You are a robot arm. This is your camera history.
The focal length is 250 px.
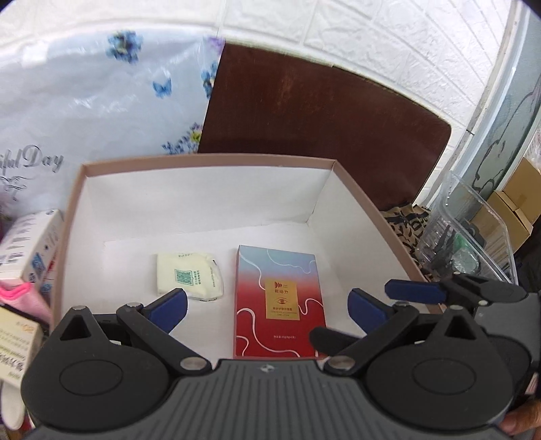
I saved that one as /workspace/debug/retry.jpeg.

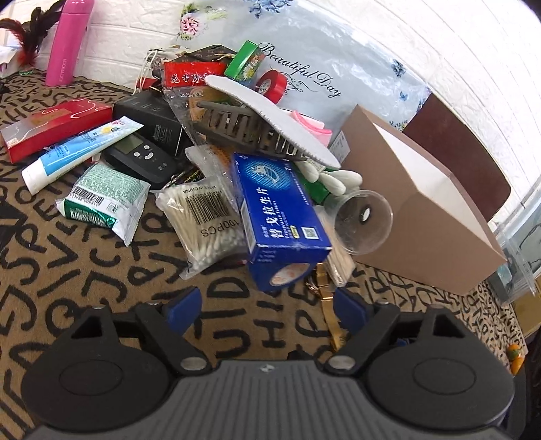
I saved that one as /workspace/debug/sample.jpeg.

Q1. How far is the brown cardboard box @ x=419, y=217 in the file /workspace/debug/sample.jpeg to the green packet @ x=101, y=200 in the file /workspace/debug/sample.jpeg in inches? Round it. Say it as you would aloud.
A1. twelve inches

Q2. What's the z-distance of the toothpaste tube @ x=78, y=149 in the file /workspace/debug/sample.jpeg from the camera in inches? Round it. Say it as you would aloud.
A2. seven inches

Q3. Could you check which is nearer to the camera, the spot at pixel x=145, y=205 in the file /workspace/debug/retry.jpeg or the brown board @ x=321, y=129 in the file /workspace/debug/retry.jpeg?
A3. the spot at pixel x=145, y=205 in the file /workspace/debug/retry.jpeg

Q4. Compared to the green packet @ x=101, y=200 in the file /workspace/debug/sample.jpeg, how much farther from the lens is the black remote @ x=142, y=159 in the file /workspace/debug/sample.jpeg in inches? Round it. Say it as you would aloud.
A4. two inches

